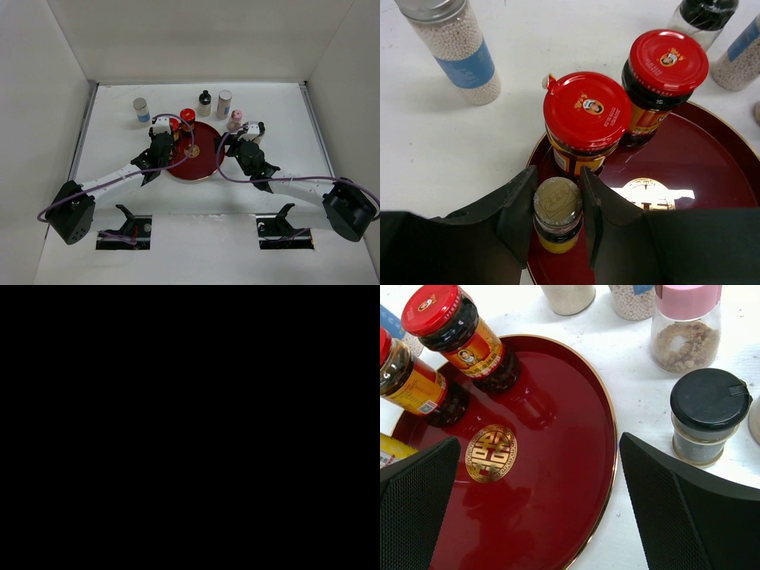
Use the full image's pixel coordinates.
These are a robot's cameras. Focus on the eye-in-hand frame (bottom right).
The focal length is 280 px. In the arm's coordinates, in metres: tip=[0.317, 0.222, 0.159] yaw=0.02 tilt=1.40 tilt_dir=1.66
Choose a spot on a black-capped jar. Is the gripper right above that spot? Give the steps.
Black-capped jar: pixel (708, 416)
Spot straight below the gripper: (599, 489)
Error right in the picture: about 0.089 m
Error up in the picture: about 0.011 m
Picture right, in the arm's axes = (cos(yaw), sin(yaw)) = (cos(0.02), sin(0.02)) = (1.000, 0.020)
Picture up, in the arm's axes = (-sin(yaw), cos(yaw)) = (-0.020, 1.000)
Move = error right * picture right + error up * picture up = 0.089 * (1.000, 0.020) + 0.011 * (-0.020, 1.000) = (0.089, 0.013) m
Goal = tip + move = (0.317, 0.222) + (0.089, 0.013) = (0.406, 0.235) m
Distance to move = sqrt(0.089^2 + 0.013^2) = 0.090 m
Lined up (within 0.02 m)? 0.090 >= 0.02, so no
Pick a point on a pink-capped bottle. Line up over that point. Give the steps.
Pink-capped bottle: pixel (688, 305)
Spot straight below the gripper: (599, 489)
Error right in the picture: about 0.103 m
Error up in the picture: about 0.107 m
Picture right, in the arm's axes = (cos(yaw), sin(yaw)) = (cos(0.02), sin(0.02)) = (1.000, 0.020)
Picture up, in the arm's axes = (-sin(yaw), cos(yaw)) = (-0.020, 1.000)
Move = error right * picture right + error up * picture up = 0.103 * (1.000, 0.020) + 0.107 * (-0.020, 1.000) = (0.101, 0.109) m
Goal = tip + move = (0.317, 0.222) + (0.101, 0.109) = (0.418, 0.331) m
Distance to move = sqrt(0.101^2 + 0.109^2) = 0.149 m
Lined up before the move (within 0.02 m)? 0.149 >= 0.02, so no
